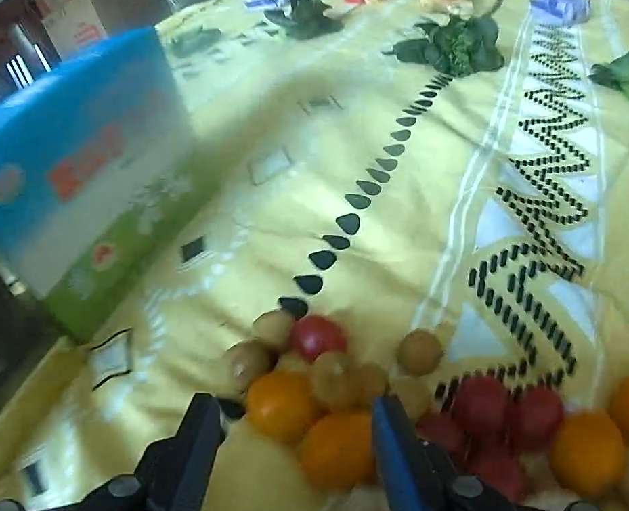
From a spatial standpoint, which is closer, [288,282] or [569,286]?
[569,286]

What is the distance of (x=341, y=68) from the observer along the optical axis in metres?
0.47

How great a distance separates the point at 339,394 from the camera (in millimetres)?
175

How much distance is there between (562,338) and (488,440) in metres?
0.07

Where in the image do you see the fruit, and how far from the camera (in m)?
(500, 440), 0.163 m

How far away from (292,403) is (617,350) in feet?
0.56

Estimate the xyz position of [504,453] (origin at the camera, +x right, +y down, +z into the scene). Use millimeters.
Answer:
(83, 81, 150)

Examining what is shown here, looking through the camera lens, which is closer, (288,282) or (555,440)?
(555,440)

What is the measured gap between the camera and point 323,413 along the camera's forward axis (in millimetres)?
183

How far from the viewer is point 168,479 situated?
0.242ft

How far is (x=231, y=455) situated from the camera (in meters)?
0.18

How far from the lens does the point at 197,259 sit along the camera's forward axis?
0.28 meters

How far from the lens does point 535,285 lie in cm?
19.8

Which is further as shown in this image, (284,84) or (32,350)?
(284,84)

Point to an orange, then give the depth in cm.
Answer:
(338, 450), 16.3 cm

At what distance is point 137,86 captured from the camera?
9.74 inches

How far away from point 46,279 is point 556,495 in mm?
284

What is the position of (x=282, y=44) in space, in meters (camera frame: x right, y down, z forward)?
(-0.047, -0.340, 0.606)

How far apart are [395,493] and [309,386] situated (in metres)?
0.10
